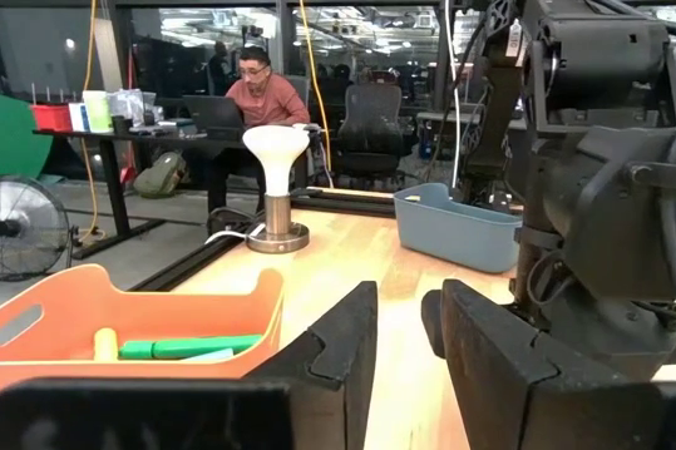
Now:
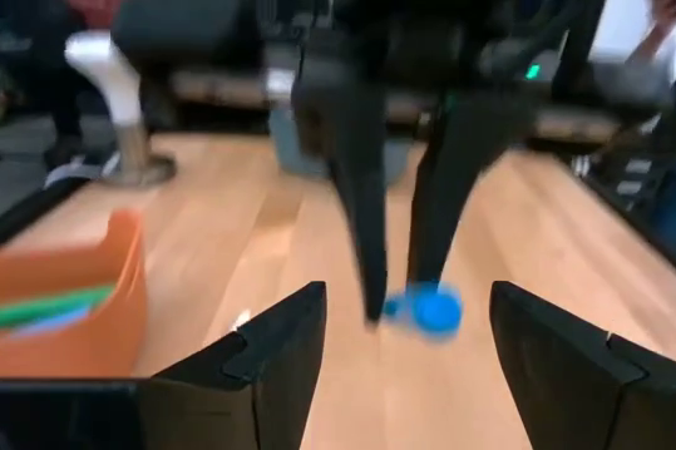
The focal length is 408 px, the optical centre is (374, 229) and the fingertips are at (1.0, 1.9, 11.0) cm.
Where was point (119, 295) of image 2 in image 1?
[267, 339]
